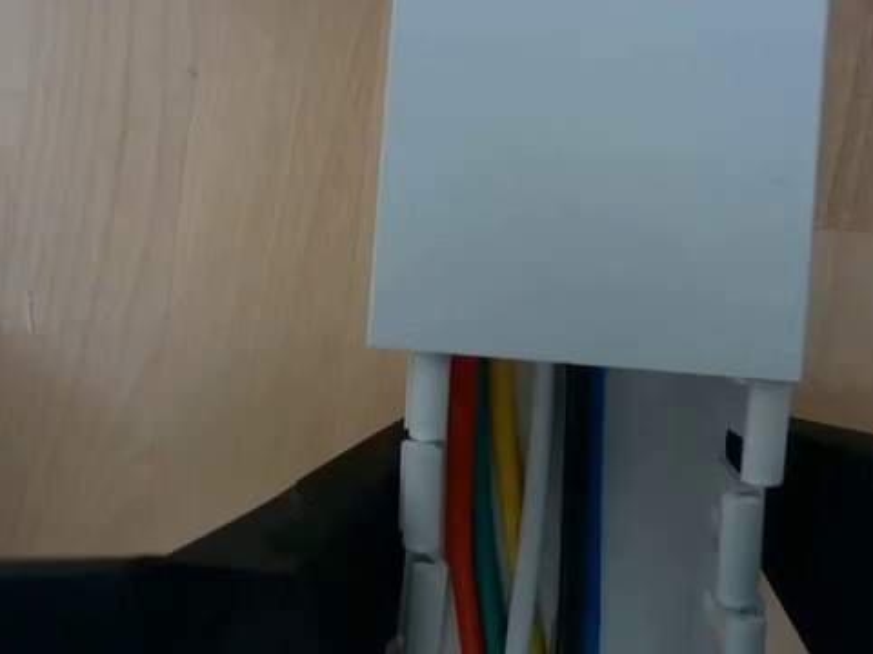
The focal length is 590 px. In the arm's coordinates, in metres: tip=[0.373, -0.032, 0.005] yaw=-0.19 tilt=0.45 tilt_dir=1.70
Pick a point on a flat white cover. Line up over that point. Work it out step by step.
Flat white cover: at (599, 182)
Going straight down, the gripper lands at: (580, 435)
Error right in the picture: about 0.006 m
Error up in the picture: about 0.035 m
Picture right, in the arm's axes = (cos(yaw), sin(yaw)) = (cos(-0.19), sin(-0.19)) = (0.982, -0.189)
Picture up, in the arm's axes = (-sin(yaw), cos(yaw)) = (0.189, 0.982)
Move = error right * picture right + error up * picture up = 0.006 * (0.982, -0.189) + 0.035 * (0.189, 0.982) = (0.013, 0.033) m
Target = tip + move = (0.373, -0.032) + (0.013, 0.033) = (0.386, 0.001) m
Length of the move = sqrt(0.013^2 + 0.033^2) = 0.035 m
Lined up already (within 0.02 m)? 0.035 >= 0.02, so no
